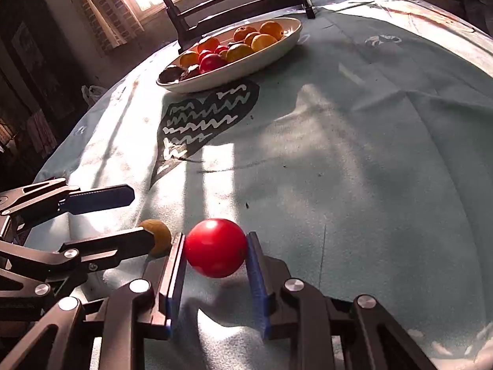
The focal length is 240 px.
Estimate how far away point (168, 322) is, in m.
0.065
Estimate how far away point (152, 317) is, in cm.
6.5
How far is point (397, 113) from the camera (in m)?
0.147
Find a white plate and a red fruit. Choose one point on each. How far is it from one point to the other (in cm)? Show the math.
White plate: pixel (261, 58), depth: about 26.7 cm
Red fruit: pixel (215, 248), depth: about 10.5 cm
Offset across the image: about 18.4 cm
Depth offset = 26.7 - 10.5 = 16.2 cm
Straight-line distance = sqrt(offset across the image^2 + depth offset^2) = sqrt(18.4^2 + 16.2^2) = 24.5 cm
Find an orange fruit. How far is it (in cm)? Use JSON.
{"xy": [272, 28], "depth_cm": 33.8}
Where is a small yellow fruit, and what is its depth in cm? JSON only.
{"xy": [162, 235], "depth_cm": 15.8}
